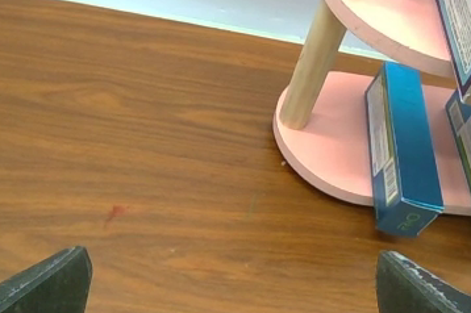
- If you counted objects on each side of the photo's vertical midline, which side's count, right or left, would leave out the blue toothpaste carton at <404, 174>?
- left
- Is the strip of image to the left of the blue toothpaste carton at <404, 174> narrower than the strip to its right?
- no
